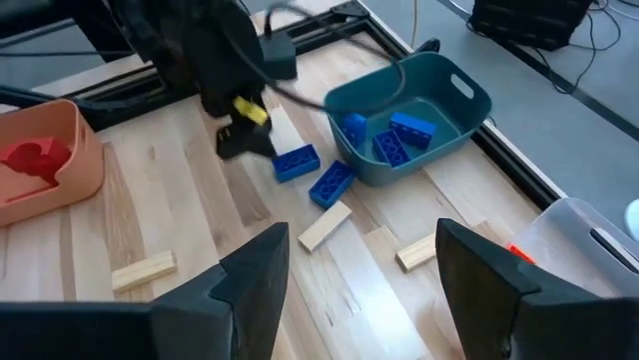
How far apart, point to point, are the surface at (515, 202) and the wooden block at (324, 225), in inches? Around 10.2 in
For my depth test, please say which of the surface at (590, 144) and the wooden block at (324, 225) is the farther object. The surface at (590, 144)
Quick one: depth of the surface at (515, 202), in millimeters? Around 433 mm
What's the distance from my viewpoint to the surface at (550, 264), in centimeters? Around 38.4 cm
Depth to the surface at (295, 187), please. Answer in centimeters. Around 46.8 cm
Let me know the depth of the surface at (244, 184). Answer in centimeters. Around 47.7 cm
